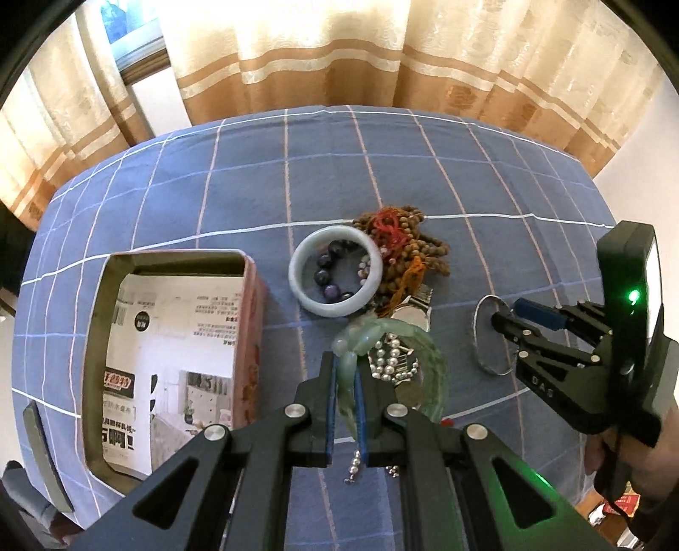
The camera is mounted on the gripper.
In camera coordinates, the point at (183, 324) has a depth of nineteen centimetres.
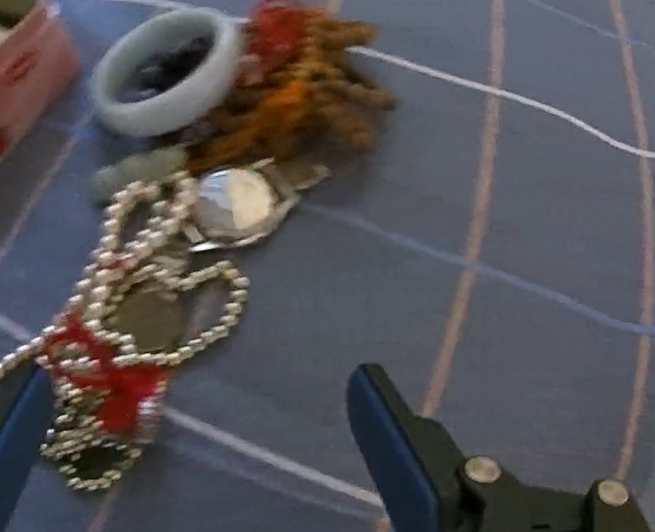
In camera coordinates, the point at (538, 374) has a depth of seventeen centimetres.
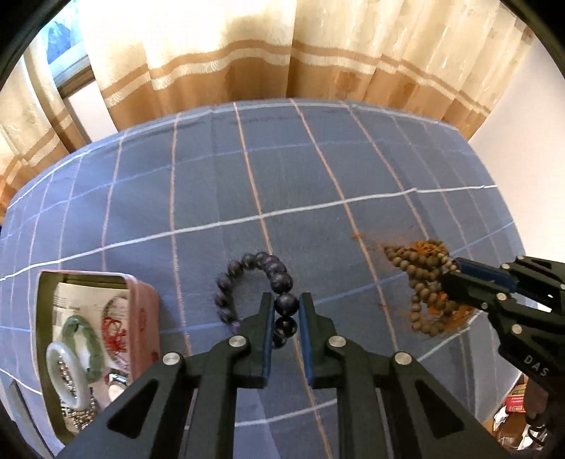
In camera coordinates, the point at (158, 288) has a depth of seventeen centimetres.
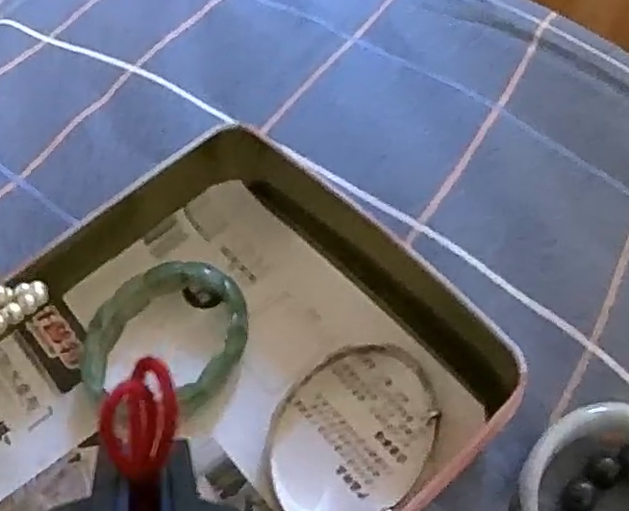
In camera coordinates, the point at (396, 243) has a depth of twenty centimetres.
